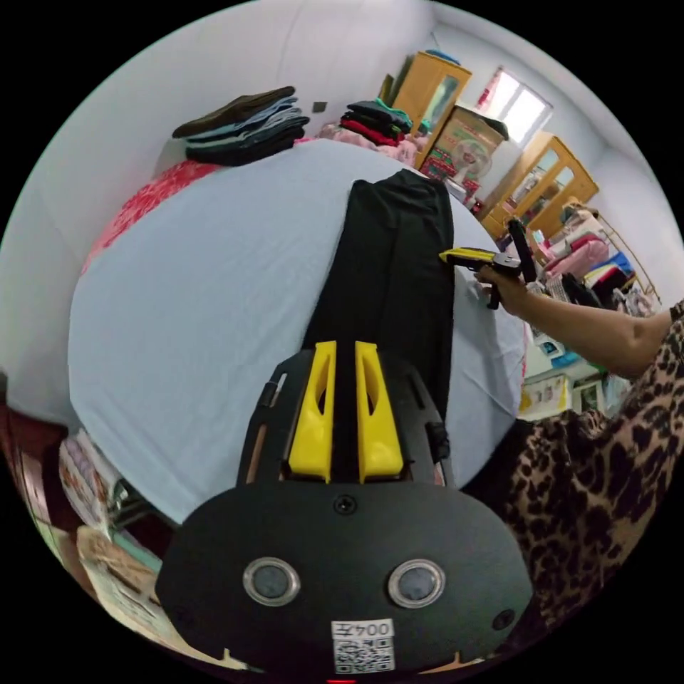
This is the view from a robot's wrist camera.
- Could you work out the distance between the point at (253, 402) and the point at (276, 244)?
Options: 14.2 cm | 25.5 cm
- 25.5 cm
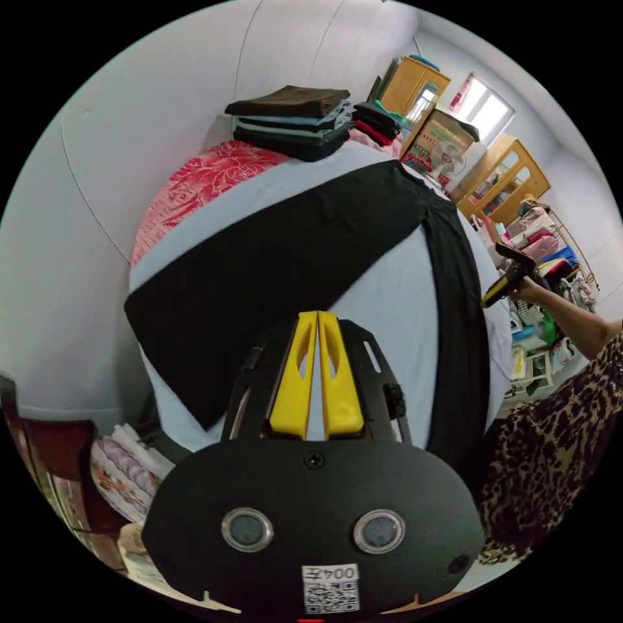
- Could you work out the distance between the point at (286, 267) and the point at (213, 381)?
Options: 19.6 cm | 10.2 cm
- 19.6 cm
